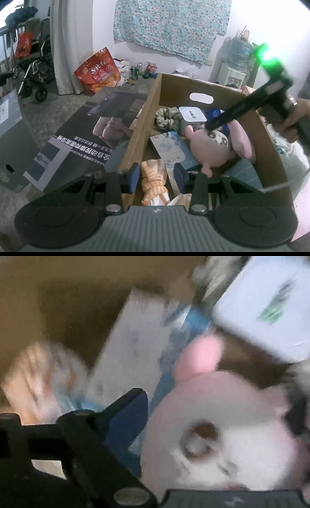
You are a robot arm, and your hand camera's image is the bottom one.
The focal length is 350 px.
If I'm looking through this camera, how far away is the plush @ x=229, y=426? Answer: Approx. 18.3 cm.
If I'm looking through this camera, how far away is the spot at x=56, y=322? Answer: Approx. 28.5 cm.
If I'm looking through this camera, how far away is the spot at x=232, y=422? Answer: Approx. 18.3 cm.
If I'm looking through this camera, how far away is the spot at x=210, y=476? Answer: Approx. 17.9 cm.
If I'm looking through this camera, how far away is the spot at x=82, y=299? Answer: Approx. 27.9 cm.
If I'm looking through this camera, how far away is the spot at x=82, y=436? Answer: Approx. 8.8 cm.
